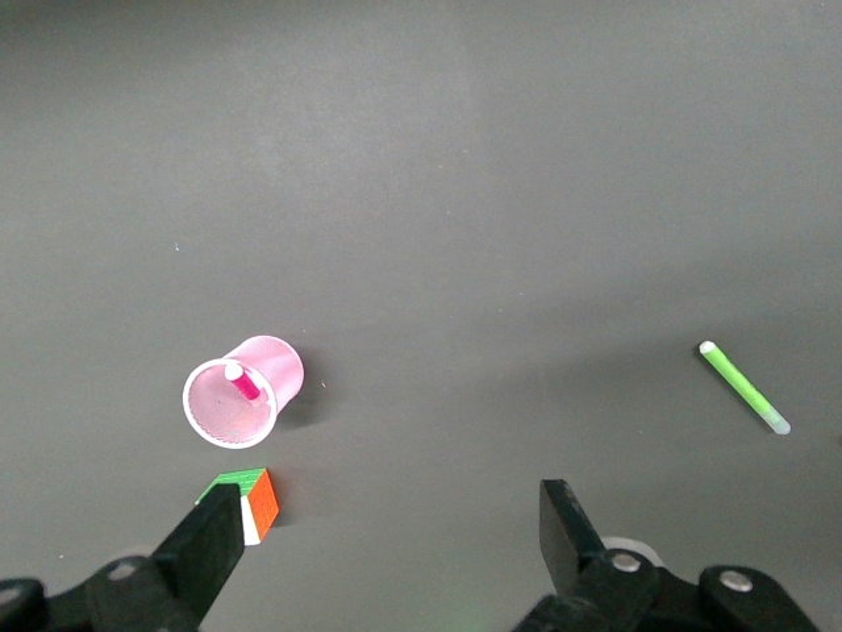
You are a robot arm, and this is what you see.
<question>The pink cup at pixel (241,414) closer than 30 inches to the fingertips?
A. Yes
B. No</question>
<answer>A. Yes</answer>
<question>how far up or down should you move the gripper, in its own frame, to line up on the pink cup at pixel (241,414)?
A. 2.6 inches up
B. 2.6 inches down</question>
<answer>B. 2.6 inches down</answer>
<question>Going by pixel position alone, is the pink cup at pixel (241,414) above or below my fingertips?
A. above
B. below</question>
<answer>A. above</answer>
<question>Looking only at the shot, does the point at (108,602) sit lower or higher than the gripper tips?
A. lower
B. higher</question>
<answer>A. lower</answer>
